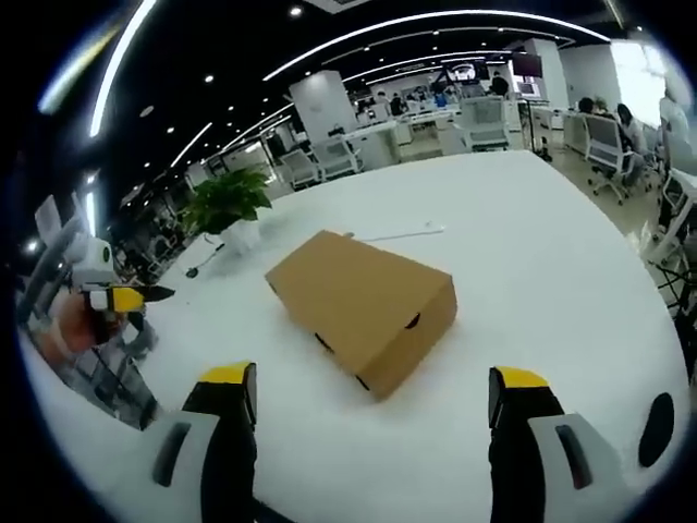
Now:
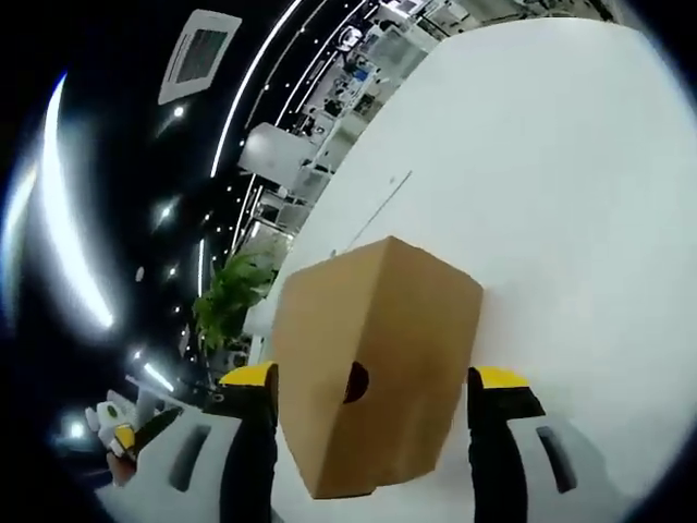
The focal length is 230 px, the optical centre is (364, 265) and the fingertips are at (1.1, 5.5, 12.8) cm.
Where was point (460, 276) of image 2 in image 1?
[453, 305]
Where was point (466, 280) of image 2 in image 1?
[454, 308]
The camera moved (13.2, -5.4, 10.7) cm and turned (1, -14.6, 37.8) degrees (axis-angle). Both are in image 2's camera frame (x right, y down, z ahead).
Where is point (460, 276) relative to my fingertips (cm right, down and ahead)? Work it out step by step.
Same point in image 1: (453, 305)
Lens distortion: too large to triangulate
Depth ≈ 13.7 cm
Right of the camera ≈ 6.1 cm
Down from the camera ≈ 0.7 cm
From the fingertips = (right, down, depth) − fingertips = (6.1, 0.7, 13.7) − (1.1, 5.5, 12.8) = (5.0, -4.8, 0.9) cm
Would closing now pinch that exact spot? no
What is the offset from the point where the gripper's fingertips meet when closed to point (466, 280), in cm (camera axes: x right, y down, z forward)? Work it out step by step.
Same point in image 1: (454, 308)
Lens distortion: too large to triangulate
Depth ≈ 14.1 cm
Right of the camera ≈ 6.7 cm
Down from the camera ≈ 1.0 cm
From the fingertips = (right, down, depth) − fingertips = (6.7, 1.0, 14.1) − (1.1, 5.5, 12.8) = (5.6, -4.5, 1.3) cm
Would closing now pinch that exact spot? no
